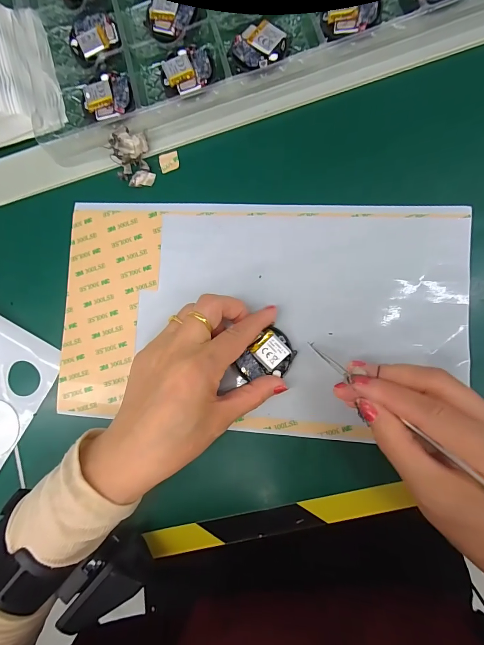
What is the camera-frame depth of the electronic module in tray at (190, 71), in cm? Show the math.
Edges: (160, 71), (213, 71)
Actual span across the line of sight ~ 4.1 cm
Apparent span = 213 - 160 = 53 px
Focal length ~ 320 px
Distance from the camera = focal length * actual span / apparent span = 320 * 4.1 / 53 = 24.8 cm
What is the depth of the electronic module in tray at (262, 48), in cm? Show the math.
Edges: (231, 57), (286, 33)
Actual span across the line of sight ~ 4.6 cm
Apparent span = sqrt((286 - 231)**2 + (57 - 33)**2) = 60 px
Distance from the camera = focal length * actual span / apparent span = 320 * 4.6 / 60 = 24.5 cm
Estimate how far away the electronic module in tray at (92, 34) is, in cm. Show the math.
Edges: (70, 48), (116, 24)
Actual span across the line of sight ~ 4.2 cm
Apparent span = sqrt((116 - 70)**2 + (48 - 24)**2) = 52 px
Distance from the camera = focal length * actual span / apparent span = 320 * 4.2 / 52 = 25.8 cm
